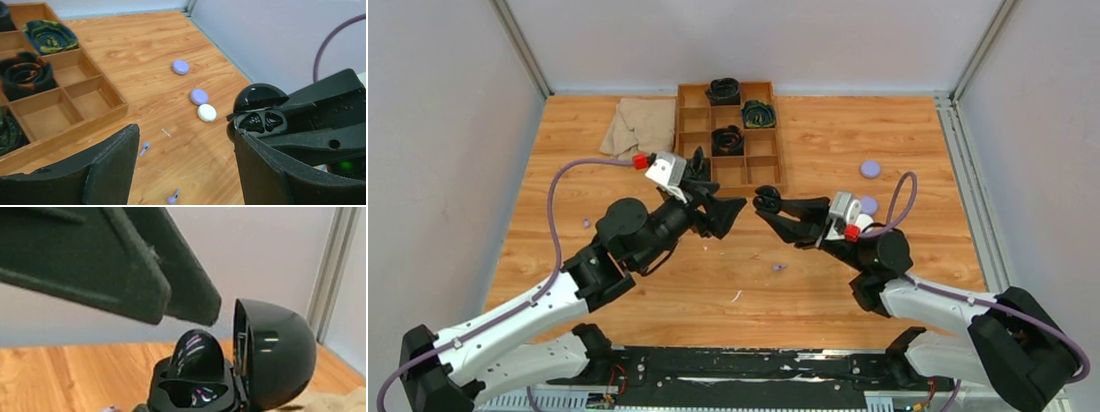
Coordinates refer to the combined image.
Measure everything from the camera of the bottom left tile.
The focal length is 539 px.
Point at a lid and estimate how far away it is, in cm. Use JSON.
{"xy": [274, 353], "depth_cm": 11.3}
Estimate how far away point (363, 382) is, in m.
0.84
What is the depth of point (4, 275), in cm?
15.5
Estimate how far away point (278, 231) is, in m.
0.88
